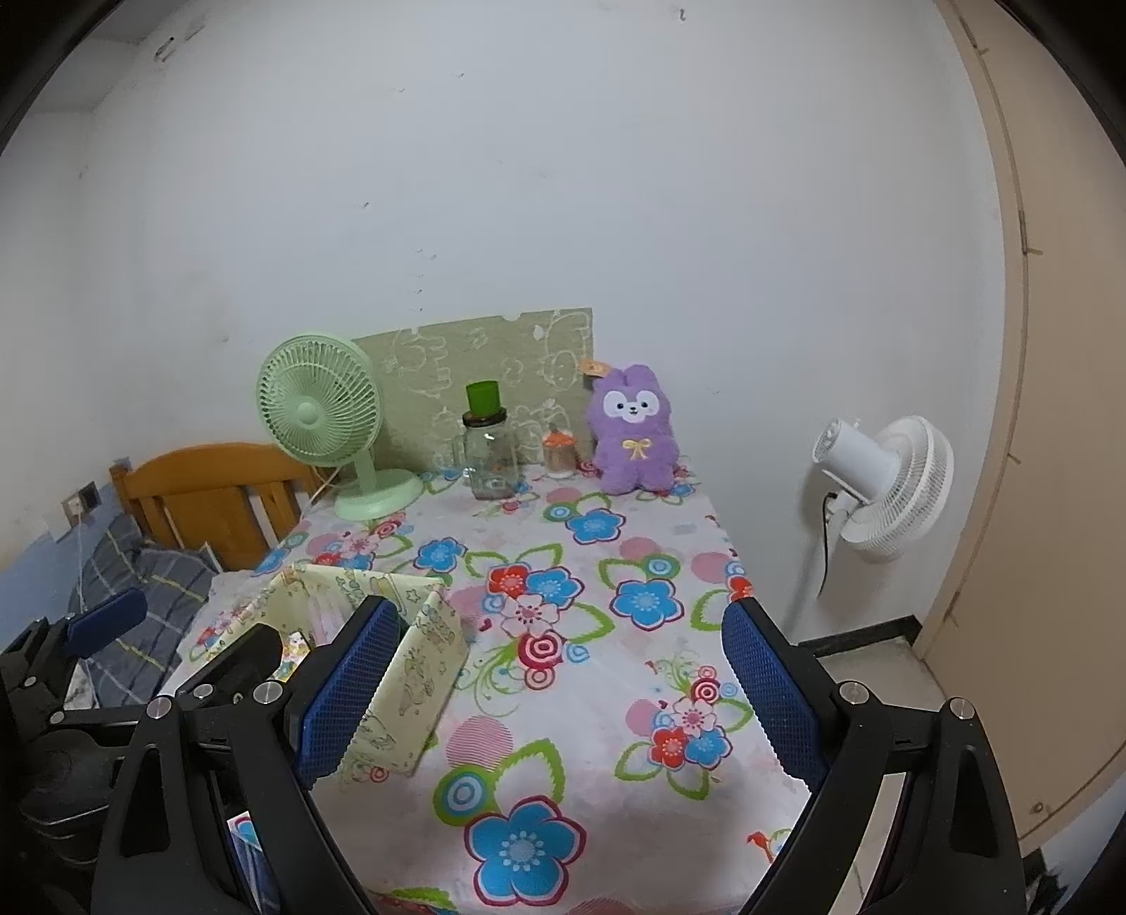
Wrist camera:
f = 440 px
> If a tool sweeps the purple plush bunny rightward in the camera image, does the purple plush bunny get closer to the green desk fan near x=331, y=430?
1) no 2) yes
1
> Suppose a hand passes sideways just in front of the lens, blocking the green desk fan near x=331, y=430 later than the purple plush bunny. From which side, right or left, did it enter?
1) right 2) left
1
